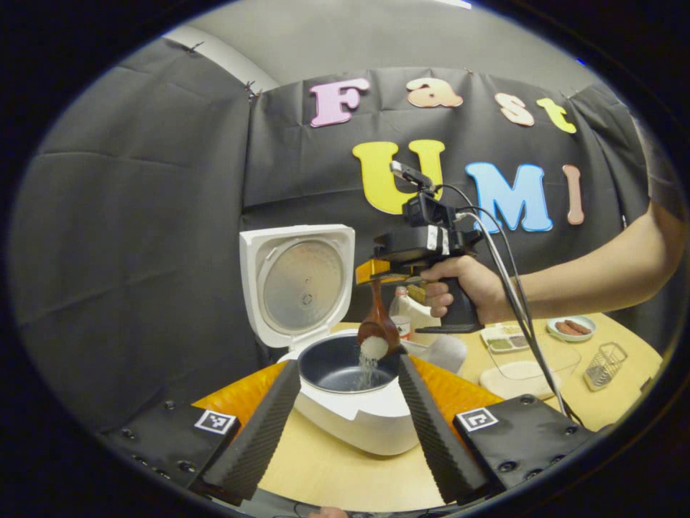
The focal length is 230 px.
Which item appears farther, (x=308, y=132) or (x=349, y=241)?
(x=308, y=132)

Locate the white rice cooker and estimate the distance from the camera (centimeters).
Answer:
(355, 414), 24.8 centimeters

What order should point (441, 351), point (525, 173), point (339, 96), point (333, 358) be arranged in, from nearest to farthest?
point (441, 351) < point (333, 358) < point (525, 173) < point (339, 96)

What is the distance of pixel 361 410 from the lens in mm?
226

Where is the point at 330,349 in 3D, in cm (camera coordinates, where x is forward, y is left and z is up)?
(47.5, 3.2, -22.8)

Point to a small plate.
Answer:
(571, 327)

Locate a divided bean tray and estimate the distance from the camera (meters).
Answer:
[506, 339], 0.581 meters

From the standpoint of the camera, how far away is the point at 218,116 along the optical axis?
705mm

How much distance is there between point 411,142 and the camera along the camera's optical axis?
77.2 centimetres

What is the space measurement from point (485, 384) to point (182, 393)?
928 mm

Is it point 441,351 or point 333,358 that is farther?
point 333,358

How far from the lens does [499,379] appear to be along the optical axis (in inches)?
16.03

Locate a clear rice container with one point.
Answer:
(524, 371)

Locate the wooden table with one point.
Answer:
[335, 475]

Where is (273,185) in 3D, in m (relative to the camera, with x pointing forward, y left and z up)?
(0.890, 0.302, 0.354)

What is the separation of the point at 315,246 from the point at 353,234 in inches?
4.17

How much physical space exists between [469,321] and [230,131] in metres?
1.13

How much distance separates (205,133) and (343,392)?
1.05 meters

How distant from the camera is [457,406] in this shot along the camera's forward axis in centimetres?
7.3

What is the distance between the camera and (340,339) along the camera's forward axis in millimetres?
490

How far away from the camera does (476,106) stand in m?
0.67

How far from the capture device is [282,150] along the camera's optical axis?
87.5 cm

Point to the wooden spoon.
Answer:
(377,324)
